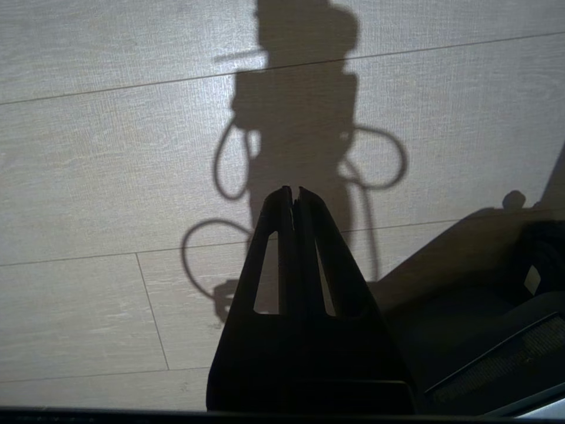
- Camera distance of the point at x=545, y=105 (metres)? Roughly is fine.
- Roughly 0.43 metres.
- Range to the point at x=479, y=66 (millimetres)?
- Roughly 408 millimetres.
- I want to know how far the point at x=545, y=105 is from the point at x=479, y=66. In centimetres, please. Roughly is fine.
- Roughly 9 centimetres.
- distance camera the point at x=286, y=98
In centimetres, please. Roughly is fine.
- Roughly 41 centimetres.
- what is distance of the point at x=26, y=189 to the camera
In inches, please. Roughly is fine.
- Roughly 17 inches.
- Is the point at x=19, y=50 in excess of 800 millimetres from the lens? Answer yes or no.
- No.
